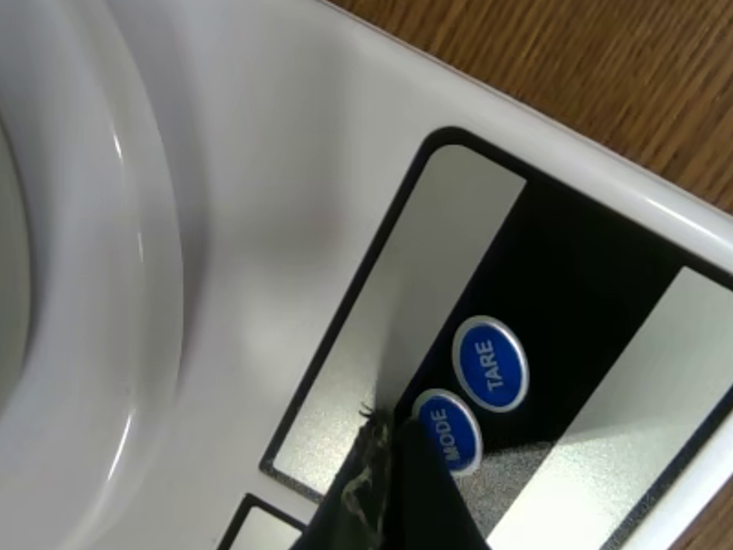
Could you work out the distance between the white scale at column 220, row 114 and the TARE button at column 490, row 362?
1: 6.4 inches
2: 10.7 inches
3: 3.8 inches
4: 2.2 inches
4
Range to the white scale?
1: 1.8 inches
2: 0.9 inches
3: 7.6 inches
4: 3.7 inches
4
How much is the width of the TARE button at column 490, row 362?
0.4 inches
What is the real-world size of the TARE button at column 490, row 362 at its longest?
0.6 inches
Depth to the TARE button at column 490, row 362, please.
1: 14.4 inches
2: 3.5 inches
3: 1.7 inches
4: 7.1 inches
2
